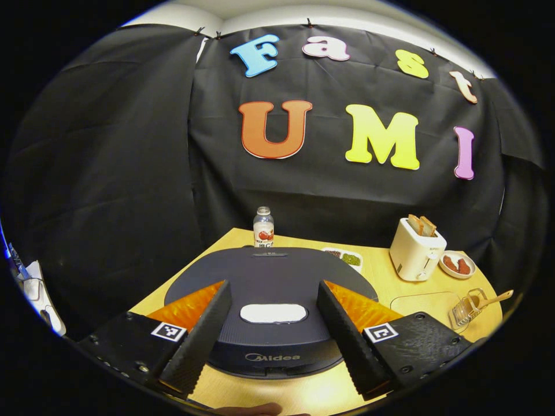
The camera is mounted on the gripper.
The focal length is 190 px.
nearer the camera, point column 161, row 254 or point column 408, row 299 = point column 408, row 299
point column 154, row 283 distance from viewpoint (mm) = 697
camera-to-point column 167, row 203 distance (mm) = 720
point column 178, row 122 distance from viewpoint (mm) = 659
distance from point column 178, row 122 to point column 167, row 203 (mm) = 422
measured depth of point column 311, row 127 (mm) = 666
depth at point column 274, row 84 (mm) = 631
